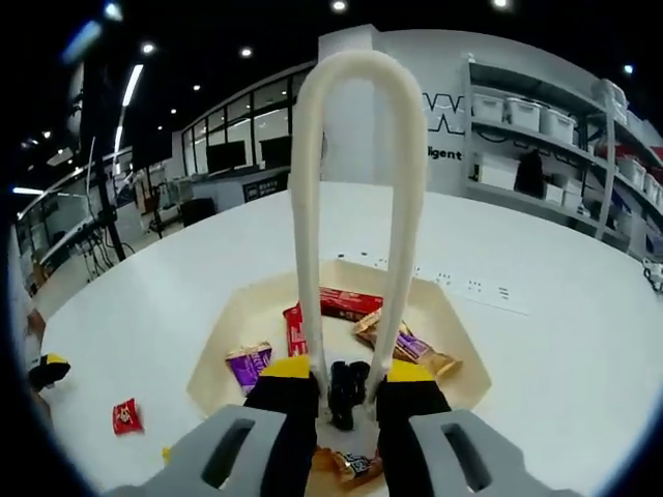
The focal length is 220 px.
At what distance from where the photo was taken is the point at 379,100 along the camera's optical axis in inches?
75.18

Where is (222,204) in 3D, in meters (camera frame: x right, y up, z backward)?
(-1.294, 0.581, -2.025)

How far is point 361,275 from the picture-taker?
227 millimetres

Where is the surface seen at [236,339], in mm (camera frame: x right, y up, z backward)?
(-93, -70, -165)

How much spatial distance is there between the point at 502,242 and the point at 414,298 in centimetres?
30.6

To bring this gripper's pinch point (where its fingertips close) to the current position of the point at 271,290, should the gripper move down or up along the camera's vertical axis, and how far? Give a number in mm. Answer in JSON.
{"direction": "up", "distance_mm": 23}

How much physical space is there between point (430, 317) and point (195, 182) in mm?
2943

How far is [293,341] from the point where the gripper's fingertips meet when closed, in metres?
0.060

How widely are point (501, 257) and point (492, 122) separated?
161.3 centimetres

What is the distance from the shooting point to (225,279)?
27.3 centimetres

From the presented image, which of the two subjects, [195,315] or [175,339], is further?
[195,315]

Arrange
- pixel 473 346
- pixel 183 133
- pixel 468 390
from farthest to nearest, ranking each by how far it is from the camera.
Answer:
pixel 183 133, pixel 473 346, pixel 468 390

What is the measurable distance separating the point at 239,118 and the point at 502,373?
4937mm

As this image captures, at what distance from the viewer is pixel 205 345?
0.427 feet

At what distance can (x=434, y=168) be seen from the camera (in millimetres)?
2103

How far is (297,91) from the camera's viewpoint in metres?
2.771

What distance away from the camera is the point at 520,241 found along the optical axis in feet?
1.191

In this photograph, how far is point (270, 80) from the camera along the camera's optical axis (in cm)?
272.7

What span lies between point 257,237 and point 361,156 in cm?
211.7

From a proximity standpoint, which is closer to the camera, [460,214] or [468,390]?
[468,390]

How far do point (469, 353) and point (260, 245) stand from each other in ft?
1.134

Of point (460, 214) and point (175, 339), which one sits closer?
point (175, 339)

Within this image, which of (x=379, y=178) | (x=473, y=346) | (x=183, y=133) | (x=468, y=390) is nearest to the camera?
(x=468, y=390)

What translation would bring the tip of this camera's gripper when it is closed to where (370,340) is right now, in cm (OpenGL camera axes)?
(1.1, -1.1, -4.2)

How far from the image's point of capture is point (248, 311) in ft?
0.634

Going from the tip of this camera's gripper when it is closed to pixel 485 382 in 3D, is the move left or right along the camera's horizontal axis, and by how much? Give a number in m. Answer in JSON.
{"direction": "right", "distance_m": 0.079}

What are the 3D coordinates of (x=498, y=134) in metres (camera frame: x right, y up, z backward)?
(1.553, 1.252, -1.509)
